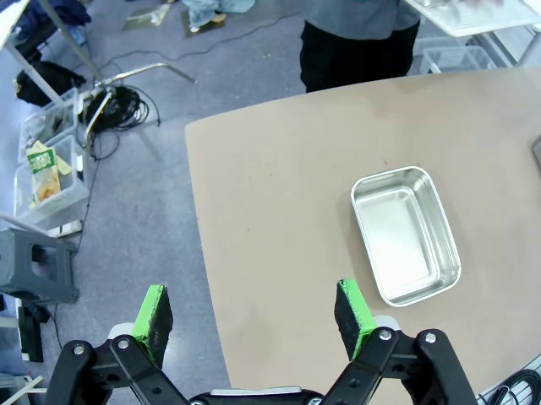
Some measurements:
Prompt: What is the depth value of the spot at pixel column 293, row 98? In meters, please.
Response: 0.53 m.

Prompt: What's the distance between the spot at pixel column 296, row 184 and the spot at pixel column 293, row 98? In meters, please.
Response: 0.17 m.

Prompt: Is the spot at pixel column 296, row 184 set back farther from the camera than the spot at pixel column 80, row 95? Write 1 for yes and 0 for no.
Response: 0

